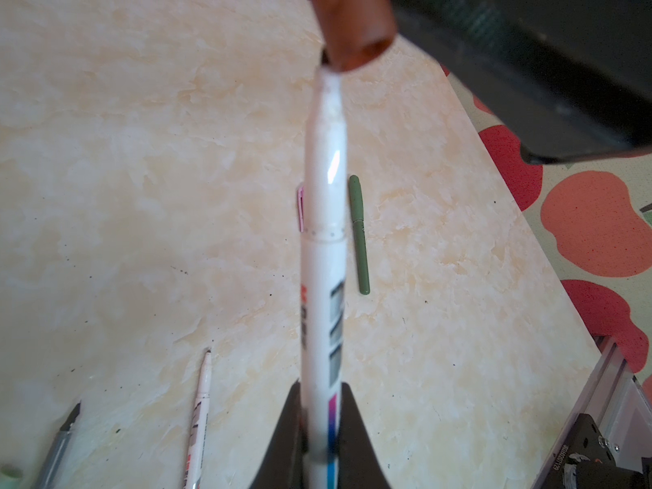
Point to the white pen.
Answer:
(322, 262)

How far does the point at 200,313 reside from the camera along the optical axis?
22.6cm

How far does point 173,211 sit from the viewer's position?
241 mm

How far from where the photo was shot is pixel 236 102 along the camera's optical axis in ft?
1.024

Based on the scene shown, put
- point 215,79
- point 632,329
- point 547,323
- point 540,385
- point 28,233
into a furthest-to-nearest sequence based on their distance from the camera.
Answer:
point 632,329, point 547,323, point 540,385, point 215,79, point 28,233

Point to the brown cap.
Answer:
(357, 33)

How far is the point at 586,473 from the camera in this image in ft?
1.089

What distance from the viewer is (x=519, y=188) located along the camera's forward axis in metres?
0.584

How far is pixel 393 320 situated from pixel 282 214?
0.168 meters

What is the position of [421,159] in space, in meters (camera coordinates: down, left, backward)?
(-0.129, -0.154, -0.443)

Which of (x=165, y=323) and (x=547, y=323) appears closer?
(x=165, y=323)

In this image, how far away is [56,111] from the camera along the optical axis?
0.733ft

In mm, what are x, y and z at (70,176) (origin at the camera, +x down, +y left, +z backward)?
(-51, 206, -213)

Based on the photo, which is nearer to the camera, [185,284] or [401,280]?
[185,284]

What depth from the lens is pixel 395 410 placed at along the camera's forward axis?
279 mm

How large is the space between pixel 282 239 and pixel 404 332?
6.68 inches

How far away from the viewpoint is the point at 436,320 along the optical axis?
344mm

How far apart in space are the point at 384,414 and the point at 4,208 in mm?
348

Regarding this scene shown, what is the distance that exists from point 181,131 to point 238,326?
189mm
